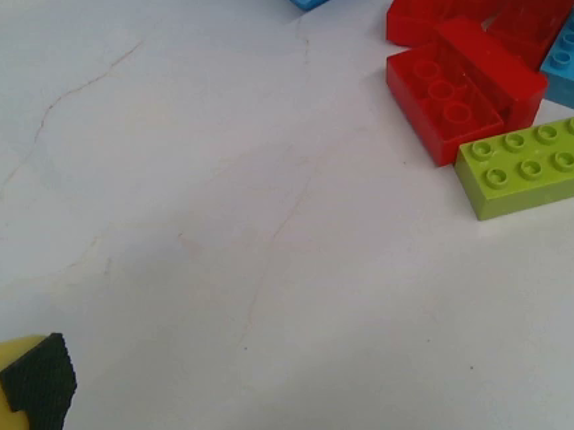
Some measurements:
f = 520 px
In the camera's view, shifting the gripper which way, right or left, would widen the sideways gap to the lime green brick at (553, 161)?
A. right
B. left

B

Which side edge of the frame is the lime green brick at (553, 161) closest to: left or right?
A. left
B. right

B

